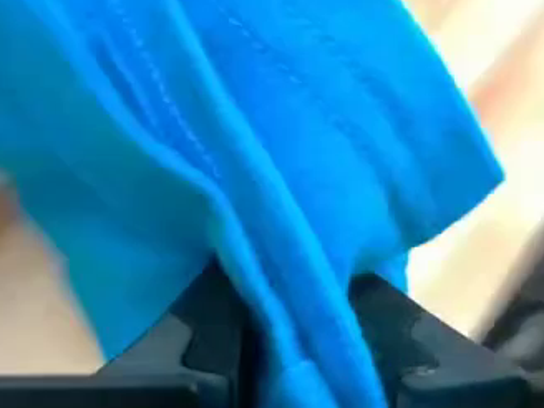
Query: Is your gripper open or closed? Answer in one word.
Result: Closed
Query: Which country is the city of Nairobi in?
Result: Nairobi is in Kenya.
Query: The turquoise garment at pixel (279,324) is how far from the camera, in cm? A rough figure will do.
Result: 7
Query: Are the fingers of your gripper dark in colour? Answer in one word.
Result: Yes
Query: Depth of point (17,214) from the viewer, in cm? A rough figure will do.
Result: 19
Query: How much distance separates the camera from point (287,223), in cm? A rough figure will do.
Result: 8
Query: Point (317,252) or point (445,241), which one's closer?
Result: point (317,252)
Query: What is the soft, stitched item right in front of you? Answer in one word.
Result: Fabric
